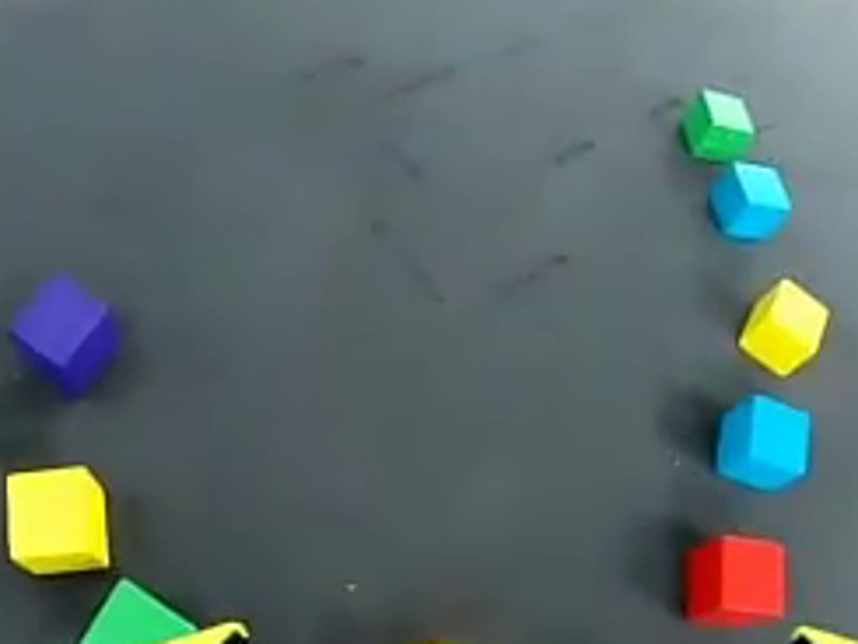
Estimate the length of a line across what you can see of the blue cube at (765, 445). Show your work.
Real size ≈ 4.0 cm
Edge pixels: (765, 397), (765, 488)
Apparent size = 488 − 397 = 91 px
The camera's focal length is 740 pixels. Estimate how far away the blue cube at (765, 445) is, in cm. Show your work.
Distance from the camera = focal length × real size / apparent size = 740 × 4.0 / 91 = 32.5 cm
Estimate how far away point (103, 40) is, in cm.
33.9
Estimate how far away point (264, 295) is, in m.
0.30
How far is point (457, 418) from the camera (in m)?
0.30
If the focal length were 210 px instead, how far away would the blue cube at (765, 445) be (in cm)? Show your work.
Distance from the camera = focal length × real size / apparent size = 210 × 4.0 / 91 = 9.2 cm
